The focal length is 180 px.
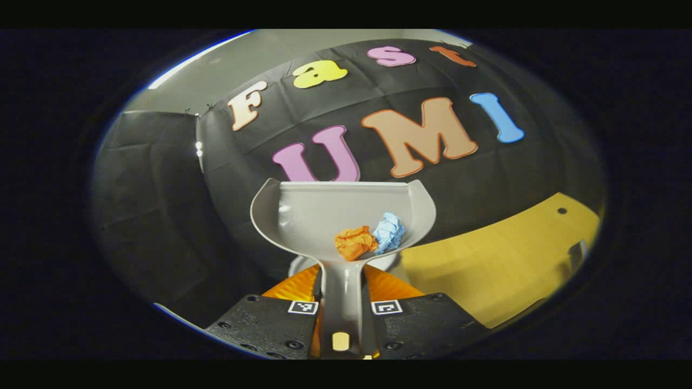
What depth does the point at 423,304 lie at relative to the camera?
6.1 centimetres

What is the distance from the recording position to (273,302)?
2.54 inches

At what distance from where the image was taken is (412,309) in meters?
0.059

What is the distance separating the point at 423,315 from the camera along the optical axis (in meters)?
0.052

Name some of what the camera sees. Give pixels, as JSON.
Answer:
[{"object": "blue paper wad", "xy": [390, 232]}, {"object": "grey dustpan", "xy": [324, 216]}, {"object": "black cloth wall", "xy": [162, 216]}, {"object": "yellow wooden table", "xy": [508, 264]}, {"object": "orange paper wad", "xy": [354, 242]}]
